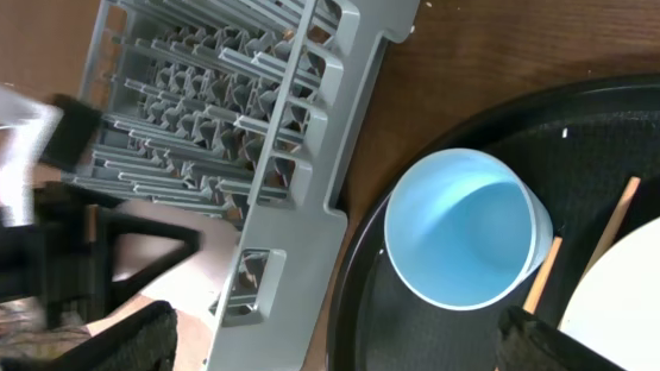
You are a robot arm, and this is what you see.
What depth would a depth sensor at the camera report for the spot at (532, 174) in millimetres?
Answer: around 242 millimeters
is the spot at (548, 262) nearer to camera compared to the spot at (359, 211)
Answer: yep
Which is closest to the camera between the spot at (370, 370) and the spot at (626, 21)?
Answer: the spot at (626, 21)
At what distance from the camera does the spot at (272, 217) appear in millimetres?
Answer: around 285 millimeters
If I'm looking through this camera, how far away is the spot at (366, 243) in millimetres?
Answer: around 309 millimeters
